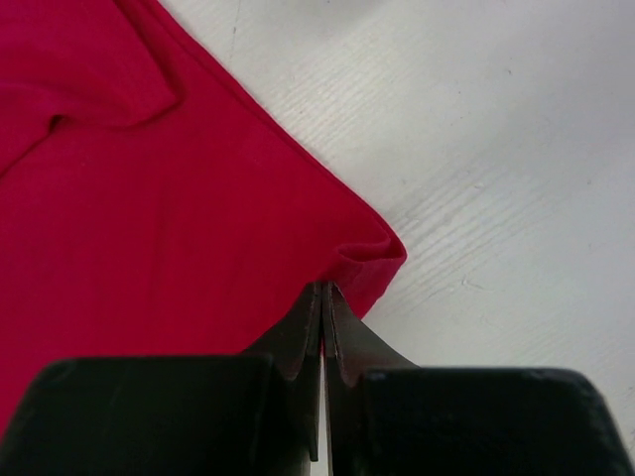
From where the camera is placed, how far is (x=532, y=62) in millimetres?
188

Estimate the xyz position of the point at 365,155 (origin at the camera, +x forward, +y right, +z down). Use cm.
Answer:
(19.8, 2.0, -4.5)

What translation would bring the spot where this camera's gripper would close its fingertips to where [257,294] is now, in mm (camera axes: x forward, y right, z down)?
(63, -36, 9)

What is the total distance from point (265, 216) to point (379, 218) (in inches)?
2.33

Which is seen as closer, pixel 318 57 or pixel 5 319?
pixel 318 57

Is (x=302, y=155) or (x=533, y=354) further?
(x=533, y=354)

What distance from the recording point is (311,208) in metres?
0.202

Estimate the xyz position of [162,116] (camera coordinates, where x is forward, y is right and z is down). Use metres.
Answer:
(0.193, -0.081, -0.064)

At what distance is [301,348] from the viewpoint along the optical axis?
0.084m

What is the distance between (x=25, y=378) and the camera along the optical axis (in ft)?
0.733

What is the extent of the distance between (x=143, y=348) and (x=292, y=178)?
0.128m

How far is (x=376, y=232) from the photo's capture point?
20.4cm

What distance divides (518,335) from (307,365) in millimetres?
181

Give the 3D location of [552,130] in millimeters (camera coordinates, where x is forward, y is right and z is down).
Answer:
(194, 114, -57)

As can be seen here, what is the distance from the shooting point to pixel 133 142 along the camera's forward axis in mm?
196

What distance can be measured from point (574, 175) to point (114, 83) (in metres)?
0.234

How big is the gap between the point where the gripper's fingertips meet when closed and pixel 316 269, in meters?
0.060

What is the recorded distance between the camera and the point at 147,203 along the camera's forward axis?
0.665 feet

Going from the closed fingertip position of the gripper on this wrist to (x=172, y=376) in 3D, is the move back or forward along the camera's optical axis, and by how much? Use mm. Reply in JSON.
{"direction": "back", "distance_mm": 117}

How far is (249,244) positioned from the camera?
207 mm

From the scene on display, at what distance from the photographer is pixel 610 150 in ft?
0.641

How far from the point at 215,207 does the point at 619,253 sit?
215mm

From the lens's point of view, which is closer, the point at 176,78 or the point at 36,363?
the point at 176,78

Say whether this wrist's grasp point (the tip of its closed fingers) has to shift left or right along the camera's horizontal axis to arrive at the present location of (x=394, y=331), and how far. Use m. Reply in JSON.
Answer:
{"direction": "right", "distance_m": 0.039}

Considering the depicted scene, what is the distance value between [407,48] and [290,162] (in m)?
0.079
